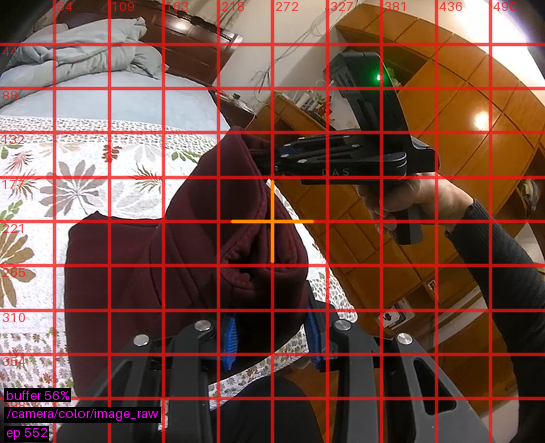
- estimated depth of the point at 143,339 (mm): 62
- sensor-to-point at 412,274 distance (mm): 1125
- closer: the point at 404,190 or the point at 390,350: point at 390,350
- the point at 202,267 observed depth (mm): 131
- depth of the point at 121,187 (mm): 343
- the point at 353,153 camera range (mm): 147
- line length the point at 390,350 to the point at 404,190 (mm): 166
